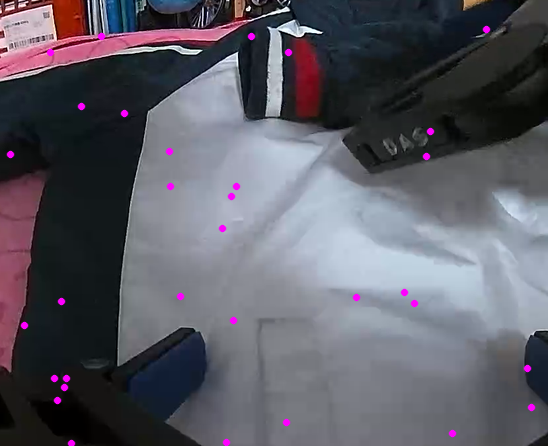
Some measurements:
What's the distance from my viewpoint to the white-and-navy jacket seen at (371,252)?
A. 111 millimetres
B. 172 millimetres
B
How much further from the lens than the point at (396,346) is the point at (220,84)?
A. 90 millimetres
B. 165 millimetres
B
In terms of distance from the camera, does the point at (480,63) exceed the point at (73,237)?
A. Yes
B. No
B
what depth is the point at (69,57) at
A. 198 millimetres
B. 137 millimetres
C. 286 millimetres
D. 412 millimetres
D
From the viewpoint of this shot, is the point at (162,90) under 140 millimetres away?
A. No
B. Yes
A
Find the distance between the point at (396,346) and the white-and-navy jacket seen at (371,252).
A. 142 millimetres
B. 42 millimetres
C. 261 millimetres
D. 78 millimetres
B
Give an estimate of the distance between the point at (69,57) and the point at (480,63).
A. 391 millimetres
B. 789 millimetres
A
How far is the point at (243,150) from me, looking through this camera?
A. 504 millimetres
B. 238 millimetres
B
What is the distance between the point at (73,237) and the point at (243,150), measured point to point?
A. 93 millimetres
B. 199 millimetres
A
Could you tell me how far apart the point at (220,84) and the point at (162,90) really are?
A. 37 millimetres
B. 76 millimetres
A
